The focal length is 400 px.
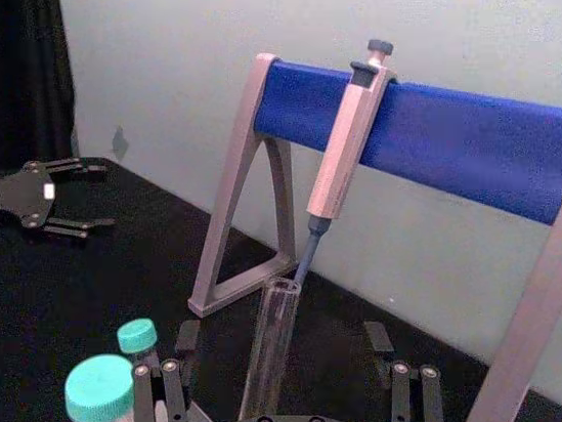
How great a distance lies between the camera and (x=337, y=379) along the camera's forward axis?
38.2 cm

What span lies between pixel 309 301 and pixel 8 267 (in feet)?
1.222

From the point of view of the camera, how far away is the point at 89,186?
730 mm

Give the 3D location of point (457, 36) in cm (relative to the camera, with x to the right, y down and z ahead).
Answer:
(15.9, -15.8, 36.8)

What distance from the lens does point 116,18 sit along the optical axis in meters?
0.719

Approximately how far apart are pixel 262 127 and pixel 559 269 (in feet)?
0.842

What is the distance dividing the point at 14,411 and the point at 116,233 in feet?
0.994

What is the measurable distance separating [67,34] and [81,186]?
38.1 centimetres

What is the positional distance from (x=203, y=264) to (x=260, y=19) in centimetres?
31.6

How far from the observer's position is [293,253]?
1.751 ft

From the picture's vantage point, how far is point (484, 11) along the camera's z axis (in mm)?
349

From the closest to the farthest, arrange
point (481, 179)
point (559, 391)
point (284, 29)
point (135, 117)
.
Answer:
point (481, 179) → point (559, 391) → point (284, 29) → point (135, 117)

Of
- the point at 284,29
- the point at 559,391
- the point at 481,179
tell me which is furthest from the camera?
the point at 284,29

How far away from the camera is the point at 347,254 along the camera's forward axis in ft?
1.681

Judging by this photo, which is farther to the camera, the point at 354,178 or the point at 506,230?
the point at 354,178

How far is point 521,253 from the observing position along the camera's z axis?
38.3cm

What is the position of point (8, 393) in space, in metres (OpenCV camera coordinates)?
(-0.228, 0.153, 0.327)

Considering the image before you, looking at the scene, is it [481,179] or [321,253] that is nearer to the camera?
[481,179]

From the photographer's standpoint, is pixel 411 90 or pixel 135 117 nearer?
pixel 411 90

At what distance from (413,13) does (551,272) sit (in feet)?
0.886

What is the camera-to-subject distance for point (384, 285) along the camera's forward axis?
0.489 m

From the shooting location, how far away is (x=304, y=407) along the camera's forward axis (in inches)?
13.73

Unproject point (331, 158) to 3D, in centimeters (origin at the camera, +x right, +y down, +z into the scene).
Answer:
(3.7, -4.0, 30.5)
